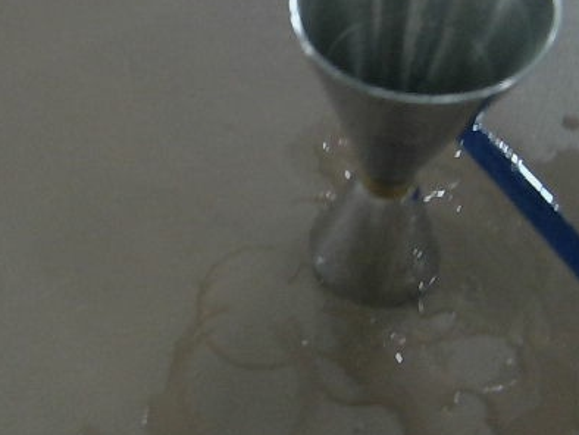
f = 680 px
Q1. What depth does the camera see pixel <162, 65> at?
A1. 266 millimetres.

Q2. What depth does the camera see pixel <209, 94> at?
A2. 259 millimetres.

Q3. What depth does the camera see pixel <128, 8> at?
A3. 281 millimetres.

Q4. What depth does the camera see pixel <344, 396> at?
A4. 207 millimetres.

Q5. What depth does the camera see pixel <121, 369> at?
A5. 213 millimetres.

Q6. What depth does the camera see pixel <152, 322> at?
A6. 219 millimetres.

